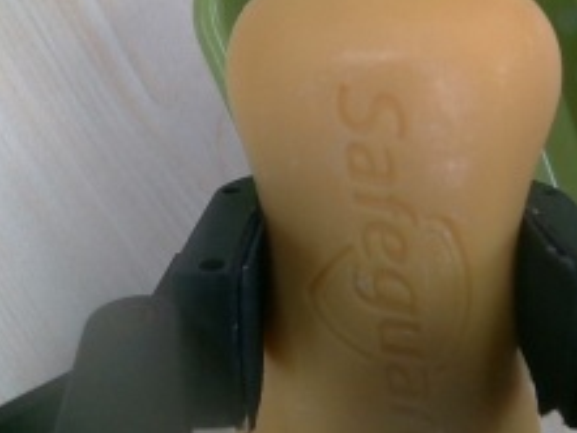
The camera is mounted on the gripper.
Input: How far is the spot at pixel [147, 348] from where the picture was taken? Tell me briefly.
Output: 7cm from the camera.
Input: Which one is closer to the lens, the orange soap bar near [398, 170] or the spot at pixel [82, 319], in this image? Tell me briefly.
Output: The orange soap bar near [398, 170] sits closer.
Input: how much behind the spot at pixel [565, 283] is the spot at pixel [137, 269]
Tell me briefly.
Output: Just about 11cm.
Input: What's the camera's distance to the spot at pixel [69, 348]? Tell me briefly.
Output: It's 19cm away.
